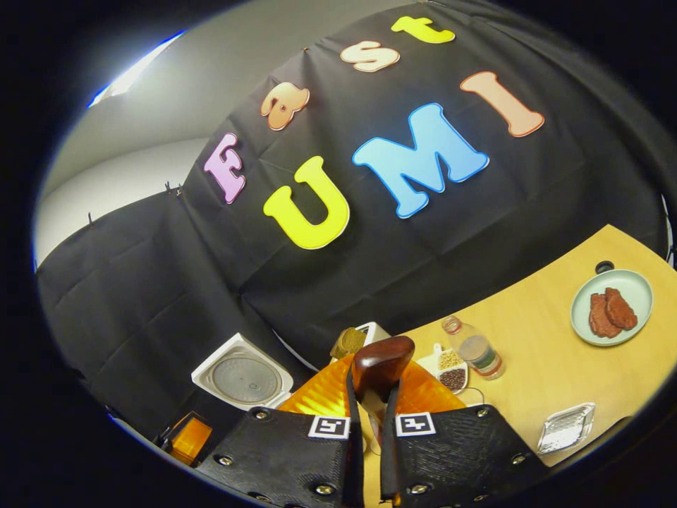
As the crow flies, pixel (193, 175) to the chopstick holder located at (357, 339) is 114.8cm.
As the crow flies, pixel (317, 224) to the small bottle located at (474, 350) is 68.3cm.
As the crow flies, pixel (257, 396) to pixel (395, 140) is 97.0cm.
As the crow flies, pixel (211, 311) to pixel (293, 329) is 44.0cm.
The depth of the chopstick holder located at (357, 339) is 54.5cm.
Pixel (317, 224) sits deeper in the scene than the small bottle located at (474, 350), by 53.6cm.
